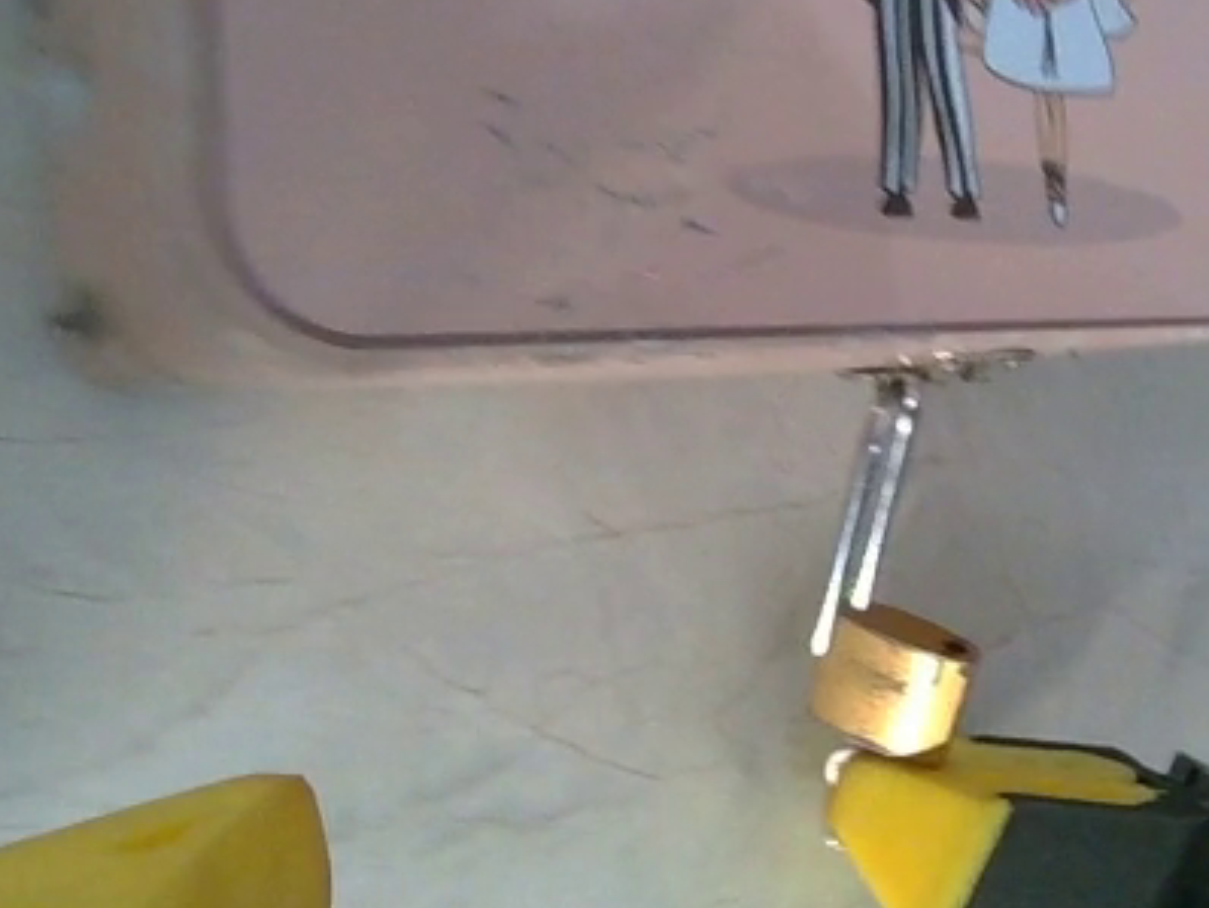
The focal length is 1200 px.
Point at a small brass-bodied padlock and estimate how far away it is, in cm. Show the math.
Pixel: (894, 675)
Edges: (822, 659), (960, 705)
Size in pixels = sqrt((960 - 822)**2 + (705 - 659)**2) = 145 px
True size ~ 2.9 cm
Depth = focal length * true size / size in pixels = 1200 * 2.9 / 145 = 24.0 cm
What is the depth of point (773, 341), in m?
0.16
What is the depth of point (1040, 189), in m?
0.19
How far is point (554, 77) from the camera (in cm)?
13.7
